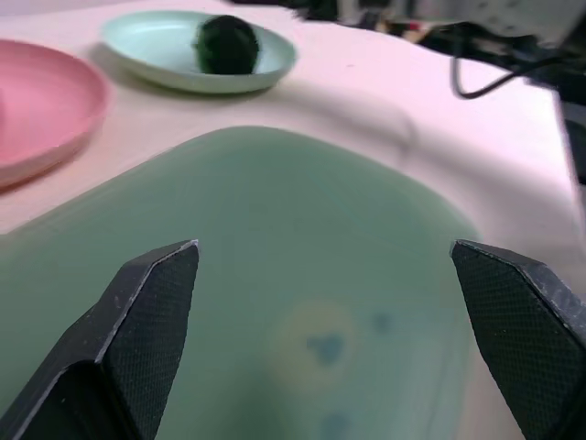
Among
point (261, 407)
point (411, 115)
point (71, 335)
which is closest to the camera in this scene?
point (71, 335)

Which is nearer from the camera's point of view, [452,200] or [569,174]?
[452,200]

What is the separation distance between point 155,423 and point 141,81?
33.4cm

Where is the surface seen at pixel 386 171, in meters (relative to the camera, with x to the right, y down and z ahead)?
(0.071, -0.037, 0.273)

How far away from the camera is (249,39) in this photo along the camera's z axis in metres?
0.33

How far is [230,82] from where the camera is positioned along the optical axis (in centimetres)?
31.9

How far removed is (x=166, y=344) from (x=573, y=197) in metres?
0.34

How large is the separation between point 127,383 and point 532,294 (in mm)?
75

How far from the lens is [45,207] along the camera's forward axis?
196 mm

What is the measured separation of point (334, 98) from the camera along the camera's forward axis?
0.37 meters

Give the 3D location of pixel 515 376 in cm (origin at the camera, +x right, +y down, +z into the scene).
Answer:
(4.6, 3.2, 7.3)

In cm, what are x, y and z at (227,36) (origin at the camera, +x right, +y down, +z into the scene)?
(-5.9, -16.6, 32.1)

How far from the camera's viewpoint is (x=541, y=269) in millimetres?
73

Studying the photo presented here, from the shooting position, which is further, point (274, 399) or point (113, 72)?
point (113, 72)

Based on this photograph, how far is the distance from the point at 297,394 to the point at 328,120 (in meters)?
0.25

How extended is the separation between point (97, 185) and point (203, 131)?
9.4 centimetres

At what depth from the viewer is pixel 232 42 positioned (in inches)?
12.75

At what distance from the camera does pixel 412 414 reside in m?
0.14

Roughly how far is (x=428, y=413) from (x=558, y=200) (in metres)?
0.24

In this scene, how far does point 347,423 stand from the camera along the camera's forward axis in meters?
0.13

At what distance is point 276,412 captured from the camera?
131 millimetres

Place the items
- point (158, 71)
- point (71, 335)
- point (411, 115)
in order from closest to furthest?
point (71, 335)
point (158, 71)
point (411, 115)

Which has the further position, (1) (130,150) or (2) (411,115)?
(2) (411,115)
